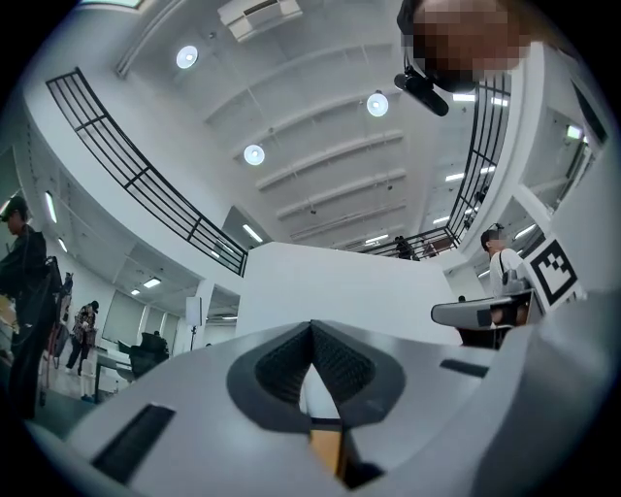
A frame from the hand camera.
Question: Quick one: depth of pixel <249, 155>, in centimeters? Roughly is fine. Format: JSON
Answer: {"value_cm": 336}

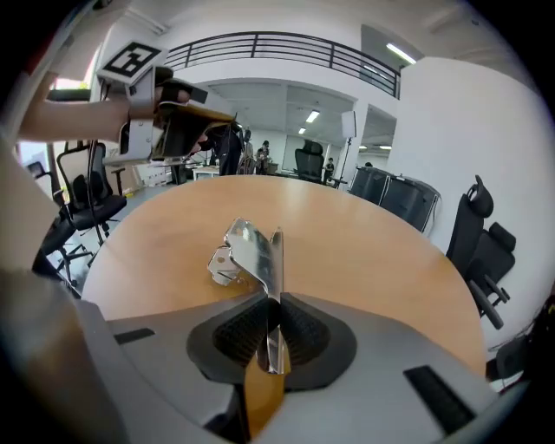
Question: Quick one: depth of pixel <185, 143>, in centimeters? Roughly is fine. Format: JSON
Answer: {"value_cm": 15}

